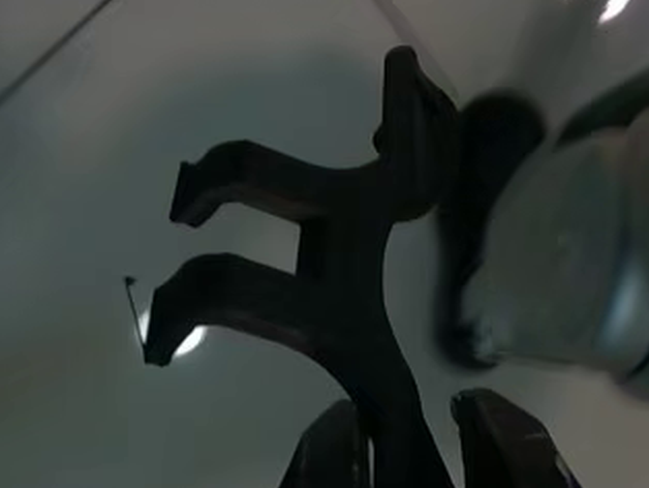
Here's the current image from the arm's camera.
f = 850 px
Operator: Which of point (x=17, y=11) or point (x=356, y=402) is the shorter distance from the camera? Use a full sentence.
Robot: Between point (x=356, y=402) and point (x=17, y=11), the nearer to the camera turns out to be point (x=356, y=402).
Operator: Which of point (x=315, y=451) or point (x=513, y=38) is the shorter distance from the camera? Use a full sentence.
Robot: Between point (x=513, y=38) and point (x=315, y=451), the nearer to the camera turns out to be point (x=315, y=451).
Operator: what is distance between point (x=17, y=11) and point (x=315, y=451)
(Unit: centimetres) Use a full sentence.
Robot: The estimated distance from point (x=315, y=451) to point (x=17, y=11) is 57.2 centimetres.
